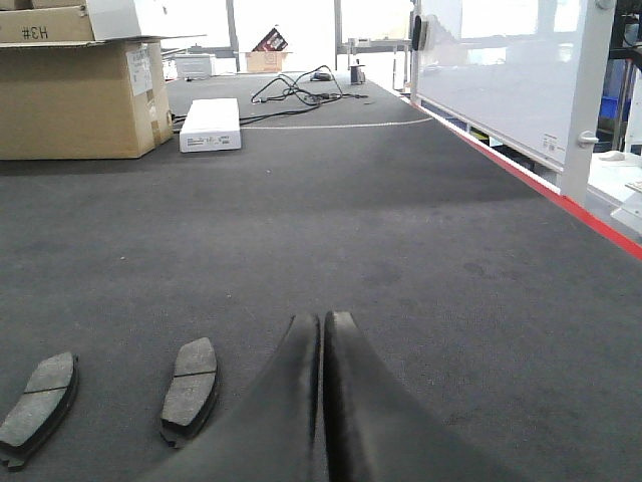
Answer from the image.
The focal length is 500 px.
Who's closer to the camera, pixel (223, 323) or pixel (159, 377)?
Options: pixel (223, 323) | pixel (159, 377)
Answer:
pixel (159, 377)
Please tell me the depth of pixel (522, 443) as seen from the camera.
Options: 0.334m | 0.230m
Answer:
0.334m
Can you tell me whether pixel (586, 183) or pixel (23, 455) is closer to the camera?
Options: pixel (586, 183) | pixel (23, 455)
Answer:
pixel (23, 455)
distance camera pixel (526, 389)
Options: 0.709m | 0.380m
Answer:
0.380m
